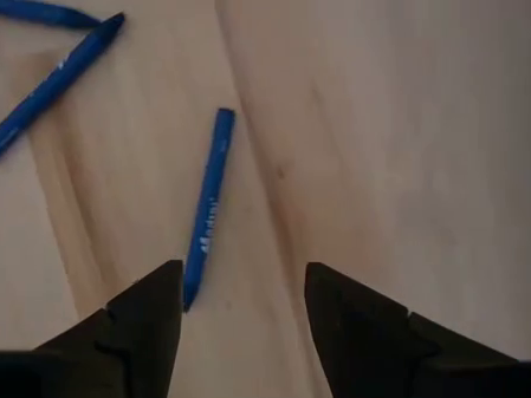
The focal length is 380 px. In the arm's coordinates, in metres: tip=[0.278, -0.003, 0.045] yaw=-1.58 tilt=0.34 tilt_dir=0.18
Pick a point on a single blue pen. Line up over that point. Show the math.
Single blue pen: pixel (205, 209)
Where the gripper would land: (248, 257)
Offset right in the picture ~ -0.019 m
Offset up in the picture ~ 0.021 m
Picture right, in the arm's axes = (cos(yaw), sin(yaw)) = (cos(-1.58), sin(-1.58)) = (-0.009, -1.000)
Picture up, in the arm's axes = (-sin(yaw), cos(yaw)) = (1.000, -0.009)
Move = offset right * picture right + offset up * picture up = -0.019 * (-0.009, -1.000) + 0.021 * (1.000, -0.009) = (0.021, 0.019) m
Target = tip + move = (0.278, -0.003) + (0.021, 0.019) = (0.299, 0.016) m
Length of the move = sqrt(0.021**2 + 0.019**2) = 0.028 m
Lined up already (within 0.02 m)? 0.028 >= 0.02, so no
